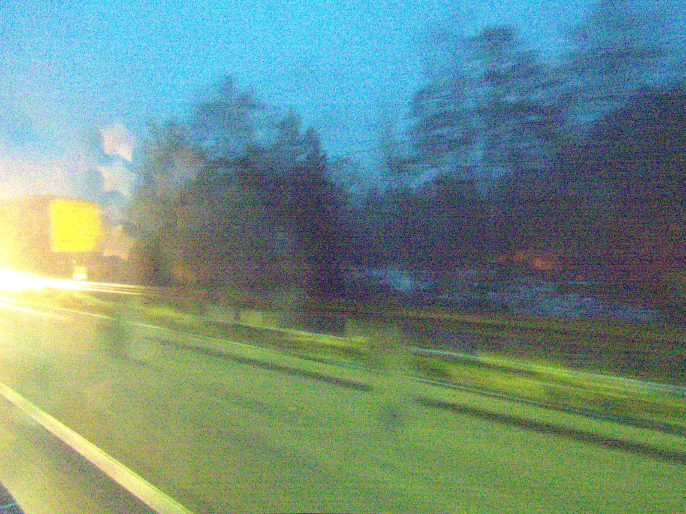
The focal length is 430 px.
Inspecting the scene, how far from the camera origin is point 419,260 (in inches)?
1383

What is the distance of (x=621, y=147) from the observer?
24403 millimetres

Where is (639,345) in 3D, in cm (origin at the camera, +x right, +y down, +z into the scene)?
(302, 88, 459)

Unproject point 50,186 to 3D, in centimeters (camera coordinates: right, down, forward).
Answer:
(-1136, -269, 1589)

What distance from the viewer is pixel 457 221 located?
101 ft

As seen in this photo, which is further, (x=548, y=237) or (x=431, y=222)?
(x=431, y=222)

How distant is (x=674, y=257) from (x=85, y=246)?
2858cm

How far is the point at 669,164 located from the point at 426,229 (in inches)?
633

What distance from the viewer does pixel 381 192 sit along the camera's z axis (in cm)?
4021

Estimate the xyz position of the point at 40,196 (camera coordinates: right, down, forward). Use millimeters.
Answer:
(-11683, -2288, 15800)

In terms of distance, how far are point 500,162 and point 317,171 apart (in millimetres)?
20733

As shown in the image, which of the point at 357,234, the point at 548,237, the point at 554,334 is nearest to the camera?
the point at 554,334

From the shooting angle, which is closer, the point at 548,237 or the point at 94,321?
the point at 94,321

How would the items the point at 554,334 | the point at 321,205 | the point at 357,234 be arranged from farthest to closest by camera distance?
the point at 357,234
the point at 321,205
the point at 554,334

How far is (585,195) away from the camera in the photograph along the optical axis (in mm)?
21645

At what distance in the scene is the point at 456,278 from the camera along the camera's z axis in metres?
32.5

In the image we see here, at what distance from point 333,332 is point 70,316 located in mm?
36994

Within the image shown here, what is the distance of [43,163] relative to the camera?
1575 cm

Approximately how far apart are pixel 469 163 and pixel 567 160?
11.0 meters

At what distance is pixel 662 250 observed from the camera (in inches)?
1131

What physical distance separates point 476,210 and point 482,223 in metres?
1.09

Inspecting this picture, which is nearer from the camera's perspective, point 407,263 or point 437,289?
point 407,263

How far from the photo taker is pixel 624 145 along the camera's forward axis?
24.4 meters
